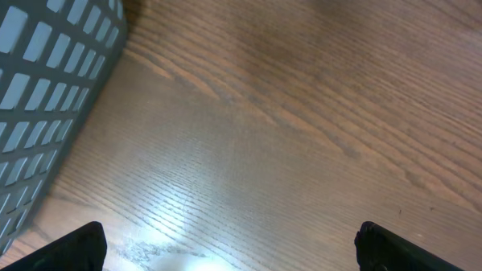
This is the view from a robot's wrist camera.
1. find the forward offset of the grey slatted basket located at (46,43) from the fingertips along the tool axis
The fingertips would come level with the grey slatted basket located at (46,43) after a forward move of 11.8 cm.
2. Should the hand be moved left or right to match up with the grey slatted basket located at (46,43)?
Measured against the claw, the grey slatted basket located at (46,43) lies left.
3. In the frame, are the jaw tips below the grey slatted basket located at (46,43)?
Yes.
